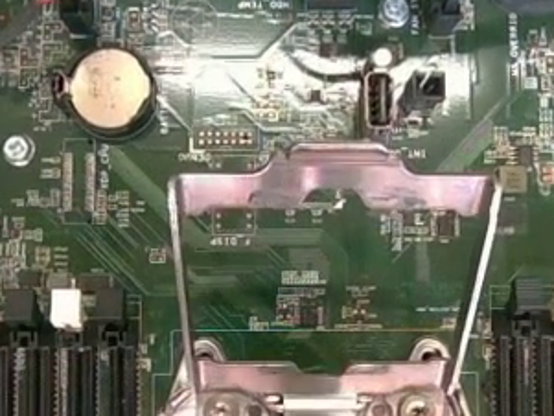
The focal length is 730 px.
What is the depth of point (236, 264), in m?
0.181
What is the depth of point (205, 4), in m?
0.185
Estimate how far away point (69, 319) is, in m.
0.162
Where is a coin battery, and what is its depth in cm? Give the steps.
Pixel: (113, 89)
Endpoints: (79, 58), (146, 126)
Apparent size = √((146 − 79)² + (126 − 58)²) = 95 px
True size ≈ 2.3 cm
Depth = focal length × true size / apparent size = 730 × 2.3 / 95 = 17.7 cm
